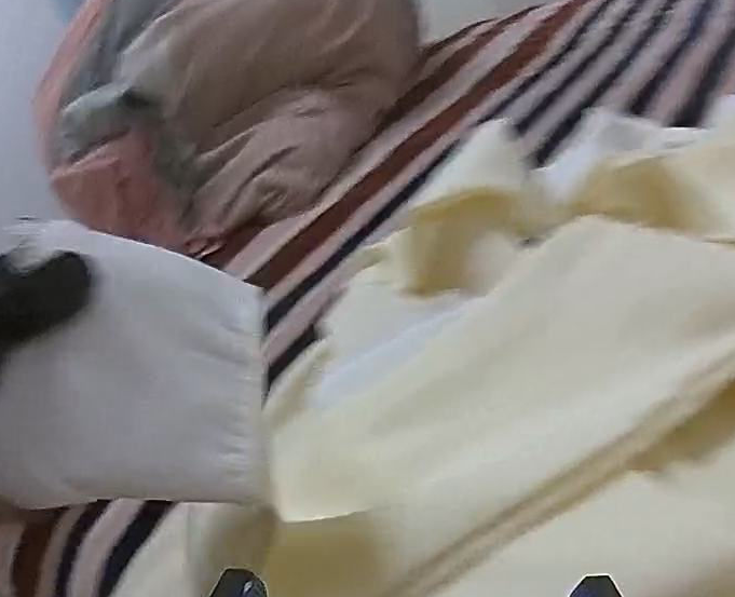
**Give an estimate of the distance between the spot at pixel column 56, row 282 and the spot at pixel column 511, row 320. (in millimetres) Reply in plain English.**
Taking depth into account, the spot at pixel column 56, row 282 and the spot at pixel column 511, row 320 are 212 millimetres apart.

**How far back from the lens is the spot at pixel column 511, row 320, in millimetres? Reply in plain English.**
From where the picture was taken, the spot at pixel column 511, row 320 is about 315 millimetres away.

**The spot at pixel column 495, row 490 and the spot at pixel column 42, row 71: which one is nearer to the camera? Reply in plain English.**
Between the spot at pixel column 495, row 490 and the spot at pixel column 42, row 71, the lens is nearest to the spot at pixel column 495, row 490.

